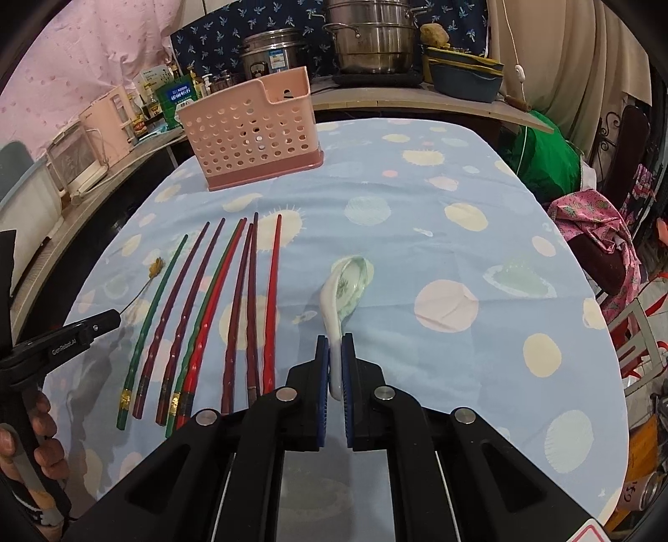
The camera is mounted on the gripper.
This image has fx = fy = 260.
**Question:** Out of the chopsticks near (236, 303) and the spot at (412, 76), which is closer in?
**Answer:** It's the chopsticks near (236, 303).

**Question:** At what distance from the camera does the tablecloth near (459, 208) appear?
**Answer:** Roughly 24.3 cm.

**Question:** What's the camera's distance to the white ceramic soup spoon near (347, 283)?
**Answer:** 18.7 cm or so.

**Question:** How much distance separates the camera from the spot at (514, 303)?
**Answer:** The spot at (514, 303) sits about 16.5 cm away.

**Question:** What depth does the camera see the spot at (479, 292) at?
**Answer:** Its depth is about 17.7 cm.

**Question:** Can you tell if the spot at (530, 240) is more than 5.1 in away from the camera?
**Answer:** yes

